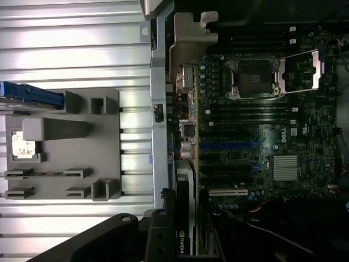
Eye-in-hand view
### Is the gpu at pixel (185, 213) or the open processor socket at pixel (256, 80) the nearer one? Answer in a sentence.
Of the gpu at pixel (185, 213) and the open processor socket at pixel (256, 80), the one in front from the camera's view is the gpu.

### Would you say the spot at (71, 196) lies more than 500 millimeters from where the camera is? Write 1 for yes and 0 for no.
0

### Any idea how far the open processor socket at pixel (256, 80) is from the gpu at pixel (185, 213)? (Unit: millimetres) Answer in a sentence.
distance from the open processor socket at pixel (256, 80) to the gpu at pixel (185, 213) is roughly 309 millimeters

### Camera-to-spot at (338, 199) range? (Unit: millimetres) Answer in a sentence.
Measured from the camera, the spot at (338, 199) is 372 millimeters away.

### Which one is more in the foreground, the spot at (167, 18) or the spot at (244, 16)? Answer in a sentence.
Comparing how far the spot at (167, 18) and the spot at (244, 16) are from the camera, the nearer is the spot at (167, 18).

